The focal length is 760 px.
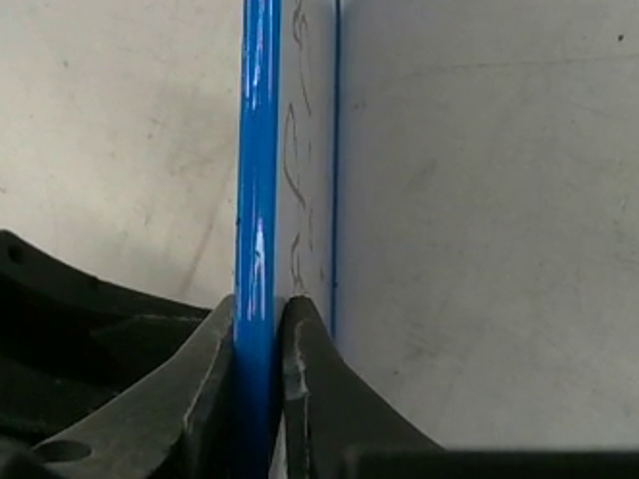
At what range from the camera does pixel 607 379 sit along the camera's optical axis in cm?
25.4

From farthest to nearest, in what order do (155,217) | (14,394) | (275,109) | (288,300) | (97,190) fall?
(97,190) → (155,217) → (14,394) → (288,300) → (275,109)

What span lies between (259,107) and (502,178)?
7.16 inches

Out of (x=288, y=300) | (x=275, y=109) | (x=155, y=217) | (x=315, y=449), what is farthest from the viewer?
(x=155, y=217)

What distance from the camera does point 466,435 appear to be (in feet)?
0.926

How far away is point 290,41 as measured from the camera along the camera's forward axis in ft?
0.432

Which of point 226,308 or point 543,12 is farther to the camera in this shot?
point 543,12

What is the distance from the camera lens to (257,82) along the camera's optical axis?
117 mm

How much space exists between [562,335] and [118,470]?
222mm

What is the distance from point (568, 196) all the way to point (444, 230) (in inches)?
1.92

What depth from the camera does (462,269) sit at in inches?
11.34

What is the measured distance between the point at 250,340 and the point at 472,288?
185 mm

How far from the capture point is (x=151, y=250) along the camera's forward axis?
1.285 feet

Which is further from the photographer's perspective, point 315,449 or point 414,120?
point 414,120

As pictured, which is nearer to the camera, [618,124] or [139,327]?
[618,124]

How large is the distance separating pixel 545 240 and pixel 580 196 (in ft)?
0.064

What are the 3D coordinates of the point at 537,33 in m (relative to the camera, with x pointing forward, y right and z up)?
(0.277, 0.080, 0.075)

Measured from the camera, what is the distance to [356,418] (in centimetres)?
9.0

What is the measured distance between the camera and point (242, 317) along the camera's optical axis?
0.372 feet

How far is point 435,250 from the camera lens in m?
0.295

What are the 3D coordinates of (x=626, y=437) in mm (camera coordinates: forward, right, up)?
(249, 100, -65)

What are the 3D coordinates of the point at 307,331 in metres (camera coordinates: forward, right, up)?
(0.125, -0.002, -0.015)

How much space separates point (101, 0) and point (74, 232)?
0.444 ft
